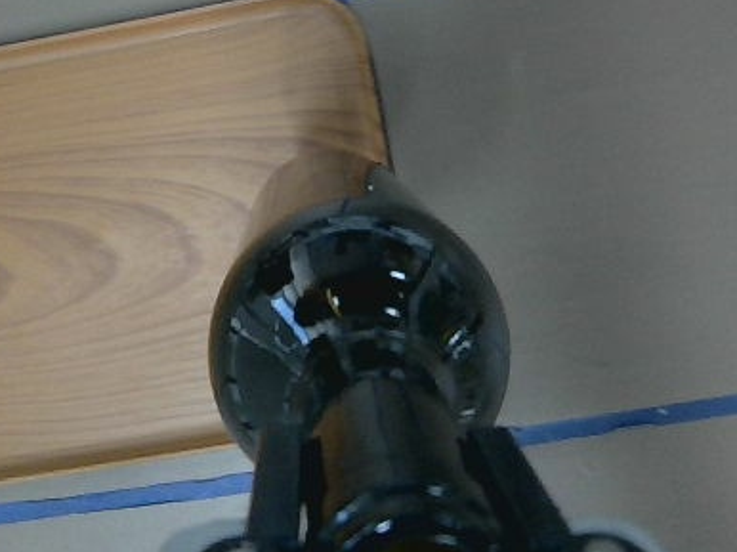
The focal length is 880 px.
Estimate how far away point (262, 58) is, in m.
0.451
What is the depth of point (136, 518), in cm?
46.8
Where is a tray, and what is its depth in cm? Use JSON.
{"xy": [27, 212], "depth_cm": 46.2}
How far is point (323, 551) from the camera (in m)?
0.121
